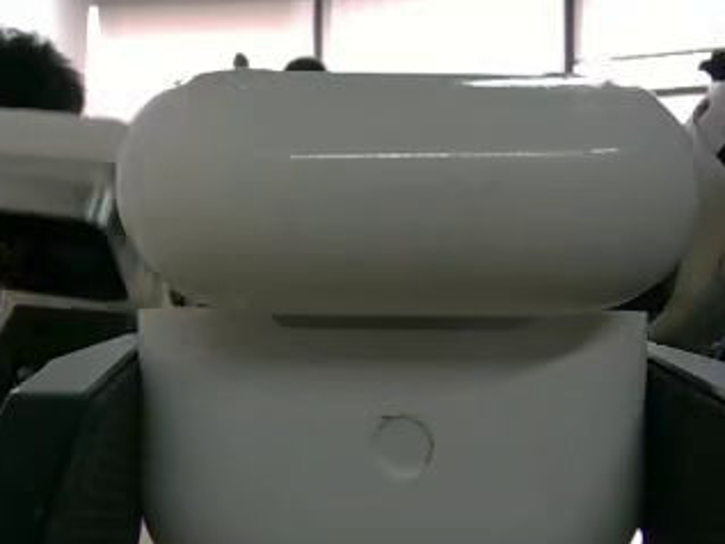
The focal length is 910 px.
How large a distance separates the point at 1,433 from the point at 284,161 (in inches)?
1.26

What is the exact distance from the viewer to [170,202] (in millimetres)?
76

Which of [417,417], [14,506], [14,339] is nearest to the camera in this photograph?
[14,506]

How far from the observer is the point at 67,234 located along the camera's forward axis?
0.676 feet

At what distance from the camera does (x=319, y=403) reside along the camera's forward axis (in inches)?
3.39

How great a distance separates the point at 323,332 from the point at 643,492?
0.04 metres

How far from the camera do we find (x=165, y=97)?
0.265 ft

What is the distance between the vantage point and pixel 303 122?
0.254ft

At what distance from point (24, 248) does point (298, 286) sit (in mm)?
153

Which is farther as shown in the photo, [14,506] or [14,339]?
[14,339]

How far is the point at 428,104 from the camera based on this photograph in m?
0.08

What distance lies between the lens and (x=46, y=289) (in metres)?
0.23

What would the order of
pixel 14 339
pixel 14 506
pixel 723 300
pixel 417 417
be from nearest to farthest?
pixel 14 506 < pixel 417 417 < pixel 14 339 < pixel 723 300

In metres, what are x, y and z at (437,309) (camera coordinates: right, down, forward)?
(0.007, 0.003, 0.082)

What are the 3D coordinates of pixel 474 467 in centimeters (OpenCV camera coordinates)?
(1.1, 1.9, 8.6)

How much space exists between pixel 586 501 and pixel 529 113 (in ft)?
0.12

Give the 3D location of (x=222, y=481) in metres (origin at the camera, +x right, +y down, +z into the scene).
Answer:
(-0.014, 0.020, 0.086)

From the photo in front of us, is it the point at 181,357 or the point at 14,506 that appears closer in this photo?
the point at 14,506

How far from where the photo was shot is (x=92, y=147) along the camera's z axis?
20.4cm

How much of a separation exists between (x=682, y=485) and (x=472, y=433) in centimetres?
2.0

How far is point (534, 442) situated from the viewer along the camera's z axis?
3.39 inches

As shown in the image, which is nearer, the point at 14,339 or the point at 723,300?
the point at 14,339
